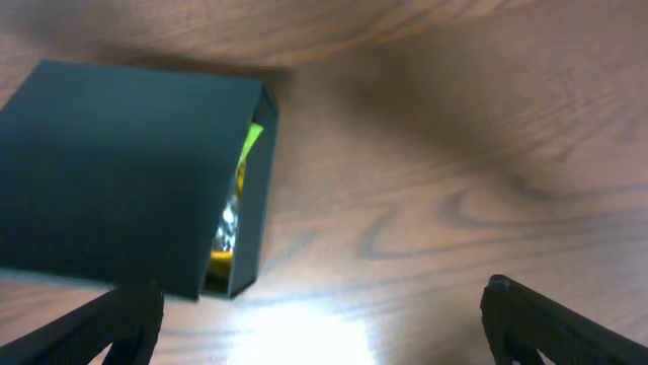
how far left-right is the lid at (123, 136) relative to the hand
(1) right: 15 centimetres (2) left: 15 centimetres
=> (2) left: 15 centimetres
